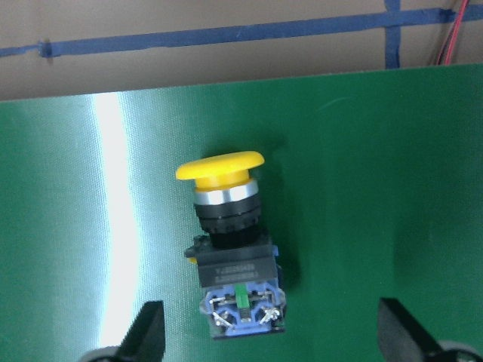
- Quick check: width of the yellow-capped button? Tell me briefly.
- Maybe 1.5 centimetres.
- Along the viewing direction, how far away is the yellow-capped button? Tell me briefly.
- 14.9 centimetres from the camera.
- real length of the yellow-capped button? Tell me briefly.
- Estimated 3.5 centimetres.
